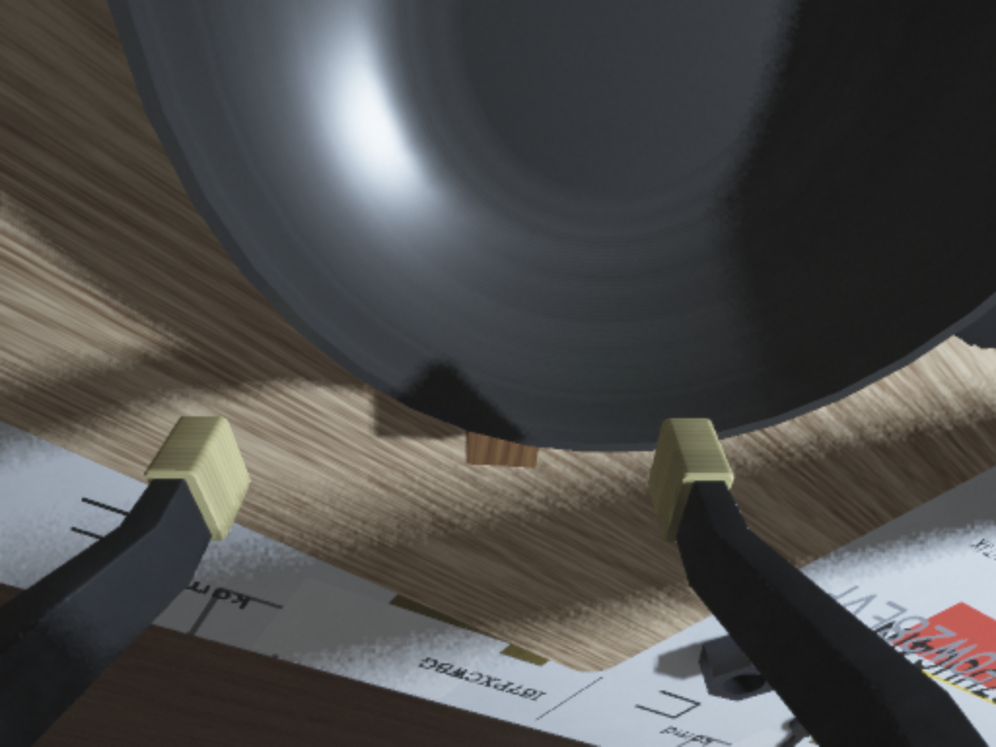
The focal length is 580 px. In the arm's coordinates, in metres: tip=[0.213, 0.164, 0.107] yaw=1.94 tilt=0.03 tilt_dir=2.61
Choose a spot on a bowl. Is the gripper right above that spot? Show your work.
Bowl: at (592, 195)
Spot straight below the gripper: (453, 357)
Gap right in the image ≈ 0.035 m
Gap up in the image ≈ 0.030 m
Image right, in the arm's axes = (cos(yaw), sin(yaw)) = (cos(1.94), sin(1.94)) = (-0.361, 0.933)
Image up, in the arm's axes = (-sin(yaw), cos(yaw)) = (-0.933, -0.361)
Move = gap right * image right + gap up * image up = 0.035 * (-0.361, 0.933) + 0.030 * (-0.933, -0.361) = (-0.041, 0.022) m
New position = tip + move = (0.213, 0.164) + (-0.041, 0.022) = (0.172, 0.186) m
Length of the move = sqrt((-0.041)^2 + 0.022^2) = 0.047 m
Lined up (within 0.02 m)? 0.047 >= 0.02, so no
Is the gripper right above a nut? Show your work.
Nut: at (728, 664)
Spot straight below the gripper: (453, 357)
Gap right in the image ≈ 0.124 m
Gap up in the image ≈ -0.196 m
Image right, in the arm's axes = (cos(yaw), sin(yaw)) = (cos(1.94), sin(1.94)) = (-0.361, 0.933)
Image up, in the arm's axes = (-sin(yaw), cos(yaw)) = (-0.933, -0.361)
Move = gap right * image right + gap up * image up = 0.124 * (-0.361, 0.933) + (-0.196) * (-0.933, -0.361) = (0.138, 0.186) m
New position = tip + move = (0.213, 0.164) + (0.138, 0.186) = (0.351, 0.350) m
Length of the move = sqrt(0.138^2 + 0.186^2) = 0.232 m
Lined up (within 0.02 m)? 0.232 >= 0.02, so no
